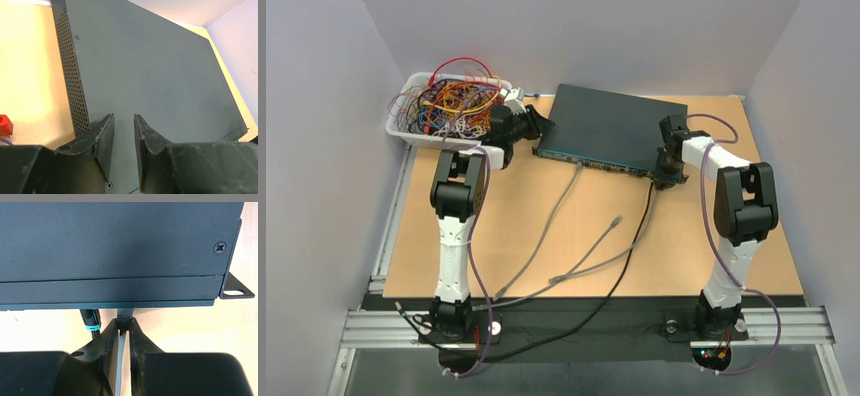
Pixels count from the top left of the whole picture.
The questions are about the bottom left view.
Q: What's the depth to the grey plug at column 125, row 314? A rough figure will do.
A: ~13 cm.
Q: the depth at the spot at column 240, row 343? A rough figure will do.
A: ~17 cm.
Q: Can you tell how far the spot at column 213, row 257 is from the camera? A rough figure will do.
A: ~8 cm.
